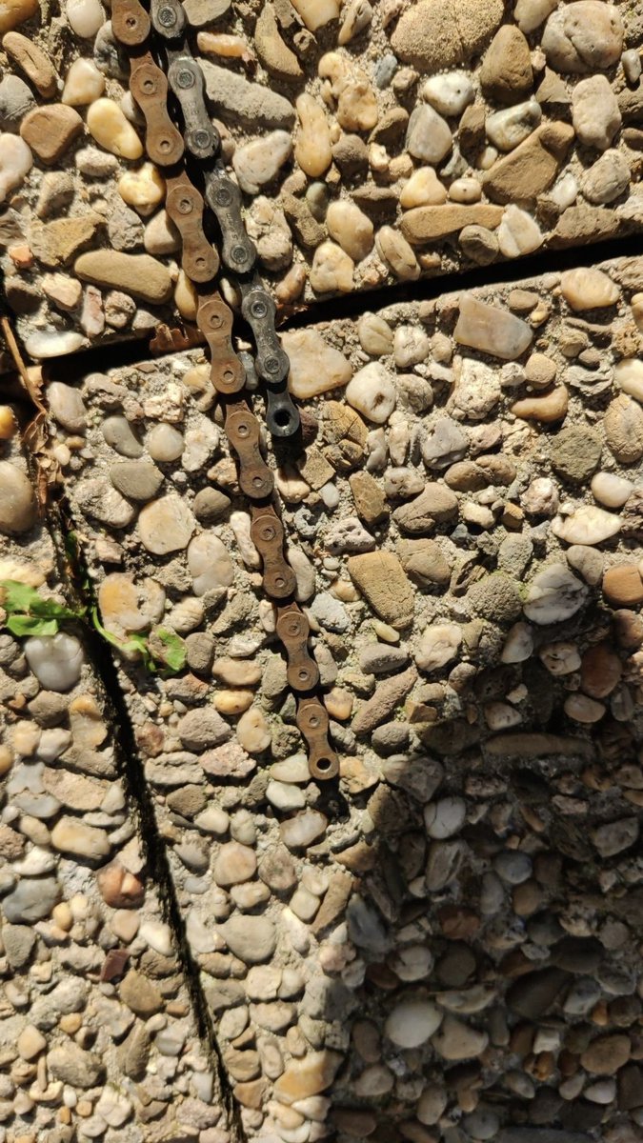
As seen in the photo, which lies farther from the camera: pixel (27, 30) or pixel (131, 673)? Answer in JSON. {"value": "pixel (131, 673)"}
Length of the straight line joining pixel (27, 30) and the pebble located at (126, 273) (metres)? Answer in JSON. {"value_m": 0.052}
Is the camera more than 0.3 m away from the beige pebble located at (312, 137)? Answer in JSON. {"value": false}
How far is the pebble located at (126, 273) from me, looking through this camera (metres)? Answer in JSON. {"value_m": 0.223}
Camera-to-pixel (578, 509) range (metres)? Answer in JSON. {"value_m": 0.234}
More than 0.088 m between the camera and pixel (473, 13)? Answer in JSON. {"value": true}
